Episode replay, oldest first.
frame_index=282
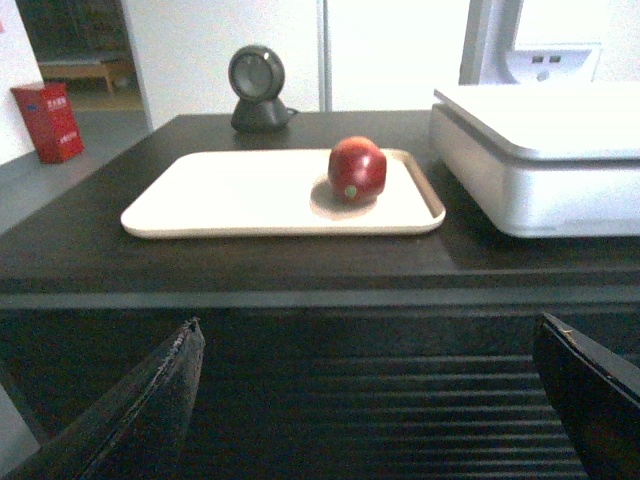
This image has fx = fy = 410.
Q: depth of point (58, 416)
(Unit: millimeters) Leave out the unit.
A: 387
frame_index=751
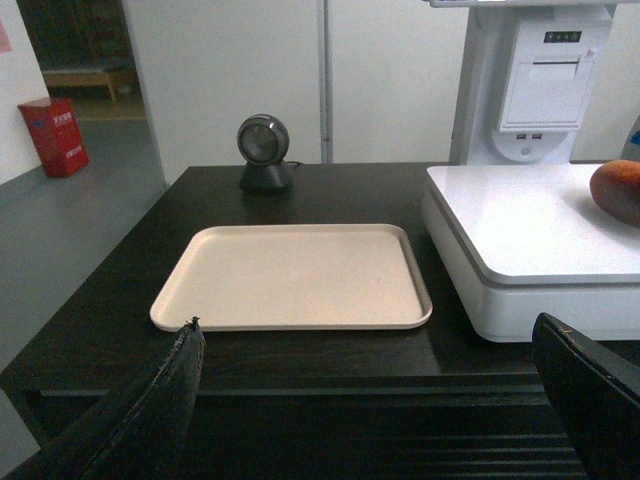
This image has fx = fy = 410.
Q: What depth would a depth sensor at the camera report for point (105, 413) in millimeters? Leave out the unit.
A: 70
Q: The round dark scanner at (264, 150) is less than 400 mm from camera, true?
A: no
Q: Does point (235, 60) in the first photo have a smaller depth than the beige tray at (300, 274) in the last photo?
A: no
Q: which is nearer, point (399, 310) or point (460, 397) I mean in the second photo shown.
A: point (460, 397)
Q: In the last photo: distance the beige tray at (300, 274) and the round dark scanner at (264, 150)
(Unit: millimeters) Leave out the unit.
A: 309
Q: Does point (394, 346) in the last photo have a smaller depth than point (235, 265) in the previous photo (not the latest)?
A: no
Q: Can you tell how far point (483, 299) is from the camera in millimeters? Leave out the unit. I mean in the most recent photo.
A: 364
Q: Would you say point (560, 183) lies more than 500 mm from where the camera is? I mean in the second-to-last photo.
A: no
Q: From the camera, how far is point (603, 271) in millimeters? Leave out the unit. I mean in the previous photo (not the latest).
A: 304
